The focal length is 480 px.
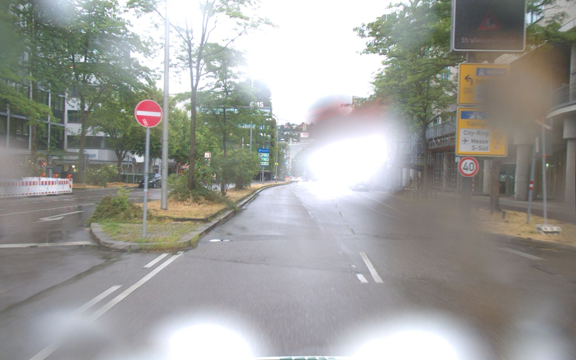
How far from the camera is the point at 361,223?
16937mm

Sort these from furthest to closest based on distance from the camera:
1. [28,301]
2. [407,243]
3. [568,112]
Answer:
1. [568,112]
2. [407,243]
3. [28,301]

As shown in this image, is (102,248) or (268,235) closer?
(102,248)

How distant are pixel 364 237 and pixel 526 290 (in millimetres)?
6227

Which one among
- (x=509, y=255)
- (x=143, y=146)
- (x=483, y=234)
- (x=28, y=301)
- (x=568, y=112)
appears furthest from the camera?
(x=143, y=146)

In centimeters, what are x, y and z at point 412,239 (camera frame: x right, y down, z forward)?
(316, 157, 1272)

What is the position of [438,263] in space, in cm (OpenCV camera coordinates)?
(273, 153, 905)

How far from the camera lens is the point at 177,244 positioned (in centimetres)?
1048

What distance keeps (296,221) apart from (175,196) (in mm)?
6180

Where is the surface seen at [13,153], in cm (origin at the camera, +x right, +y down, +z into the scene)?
(-2419, -196, 4197)

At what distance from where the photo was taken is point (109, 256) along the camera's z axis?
9555 mm

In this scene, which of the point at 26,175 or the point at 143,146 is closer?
the point at 26,175

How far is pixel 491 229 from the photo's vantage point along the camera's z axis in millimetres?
13641

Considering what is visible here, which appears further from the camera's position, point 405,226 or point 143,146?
point 143,146

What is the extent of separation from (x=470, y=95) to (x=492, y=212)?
5.28 metres

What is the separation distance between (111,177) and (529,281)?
46.5 metres

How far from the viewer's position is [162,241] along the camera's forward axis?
34.1 feet

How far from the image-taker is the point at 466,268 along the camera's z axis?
856cm

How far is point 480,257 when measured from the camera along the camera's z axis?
32.9 ft

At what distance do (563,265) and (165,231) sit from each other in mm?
9216

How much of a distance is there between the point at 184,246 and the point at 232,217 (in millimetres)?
9289

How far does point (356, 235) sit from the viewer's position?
13.6 metres

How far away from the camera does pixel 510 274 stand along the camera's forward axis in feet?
26.6
